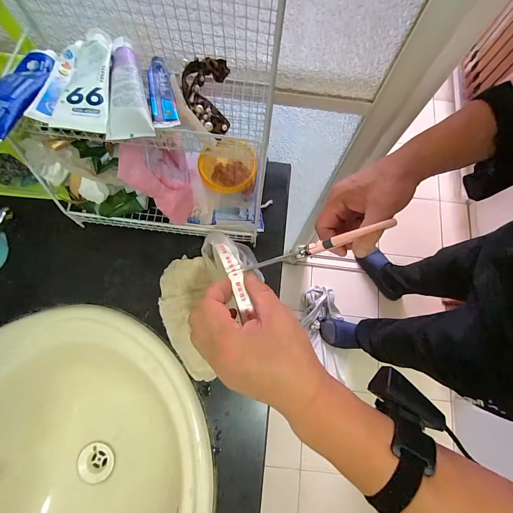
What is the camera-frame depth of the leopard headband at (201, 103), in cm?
36.1
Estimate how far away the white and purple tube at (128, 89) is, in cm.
32.5
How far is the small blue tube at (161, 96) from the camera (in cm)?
34.0
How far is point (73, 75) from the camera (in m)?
0.309
